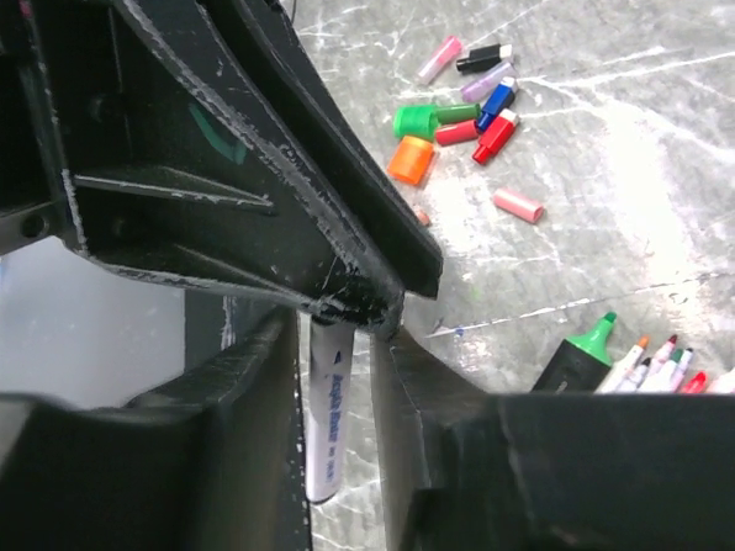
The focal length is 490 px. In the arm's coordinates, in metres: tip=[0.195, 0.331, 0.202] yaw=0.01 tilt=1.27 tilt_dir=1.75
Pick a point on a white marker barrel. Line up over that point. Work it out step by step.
White marker barrel: pixel (327, 434)
Spot straight below the gripper: (332, 312)
Gap right in the picture ≈ -0.001 m
Gap up in the picture ≈ -0.035 m
Picture right, in the arm's axes = (cos(yaw), sin(yaw)) = (cos(0.01), sin(0.01)) = (1.000, 0.010)
Picture up, in the arm's axes = (-sin(yaw), cos(yaw)) = (-0.010, 1.000)
Move = gap right × picture right + gap up × picture up = -0.001 × (1.000, 0.010) + (-0.035) × (-0.010, 1.000) = (-0.001, -0.035) m
New position = tip + move = (0.195, 0.331) + (-0.001, -0.035) = (0.194, 0.296) m
Length of the move = √((-0.001)² + (-0.035)²) = 0.035 m
Already lined up (within 0.02 m)? 0.035 ≥ 0.02, so no
